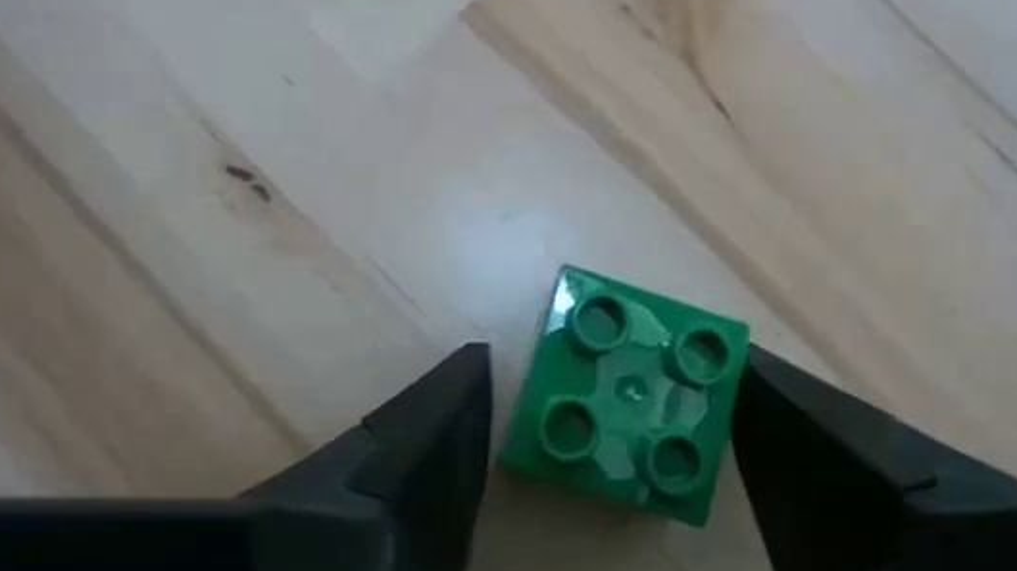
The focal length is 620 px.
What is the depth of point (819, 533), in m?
0.07
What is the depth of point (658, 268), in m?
0.12
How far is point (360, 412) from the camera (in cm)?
10.7
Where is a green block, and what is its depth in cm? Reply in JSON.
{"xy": [621, 418], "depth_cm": 9.1}
